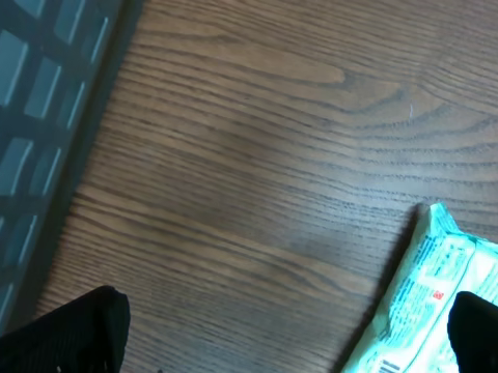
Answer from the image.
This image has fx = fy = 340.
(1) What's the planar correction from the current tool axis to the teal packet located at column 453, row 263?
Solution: It's 9 cm right and 4 cm down in the gripper's frame.
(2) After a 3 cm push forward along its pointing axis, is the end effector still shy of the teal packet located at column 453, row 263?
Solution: Yes.
